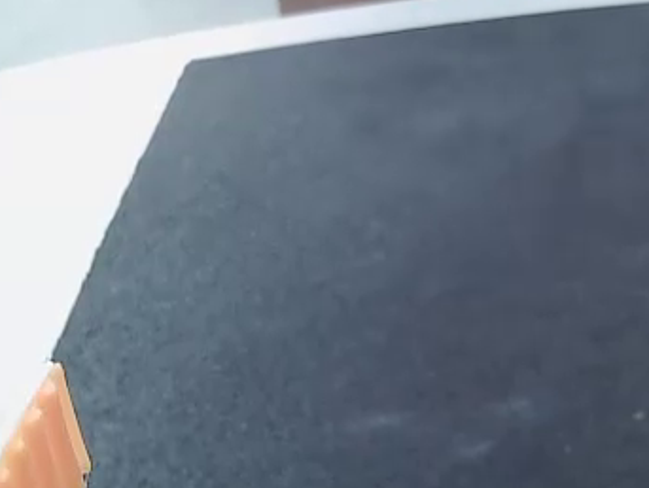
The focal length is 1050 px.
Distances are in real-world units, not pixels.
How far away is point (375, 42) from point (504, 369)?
1.742 ft

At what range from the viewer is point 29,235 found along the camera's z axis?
2.256 feet

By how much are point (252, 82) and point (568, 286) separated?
1.460 feet

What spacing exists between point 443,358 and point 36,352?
0.225 m

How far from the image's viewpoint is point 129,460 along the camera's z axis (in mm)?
448

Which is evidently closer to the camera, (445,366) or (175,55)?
(445,366)

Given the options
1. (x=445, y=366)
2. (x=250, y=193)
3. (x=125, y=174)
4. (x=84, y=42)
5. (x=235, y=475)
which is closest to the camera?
(x=235, y=475)

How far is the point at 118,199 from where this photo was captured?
0.714 m

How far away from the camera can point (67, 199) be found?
0.732m

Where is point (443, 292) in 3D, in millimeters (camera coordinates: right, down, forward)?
(61, 25, 530)

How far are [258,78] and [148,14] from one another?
364.3cm

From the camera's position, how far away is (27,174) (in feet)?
2.595

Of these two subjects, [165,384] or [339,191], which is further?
[339,191]

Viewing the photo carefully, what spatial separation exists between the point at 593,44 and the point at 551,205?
0.980 ft

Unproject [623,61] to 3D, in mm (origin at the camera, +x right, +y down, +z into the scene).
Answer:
(234, -145, 792)

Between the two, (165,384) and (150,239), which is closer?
(165,384)

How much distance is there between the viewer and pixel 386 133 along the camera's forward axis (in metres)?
0.731

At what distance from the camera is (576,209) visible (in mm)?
586

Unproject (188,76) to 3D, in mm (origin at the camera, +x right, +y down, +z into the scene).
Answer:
(-127, -151, 936)

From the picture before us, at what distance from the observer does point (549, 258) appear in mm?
542

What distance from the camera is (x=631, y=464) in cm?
38.8

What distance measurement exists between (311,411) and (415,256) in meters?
0.139

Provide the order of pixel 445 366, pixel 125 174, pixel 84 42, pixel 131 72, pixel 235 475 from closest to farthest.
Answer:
1. pixel 235 475
2. pixel 445 366
3. pixel 125 174
4. pixel 131 72
5. pixel 84 42
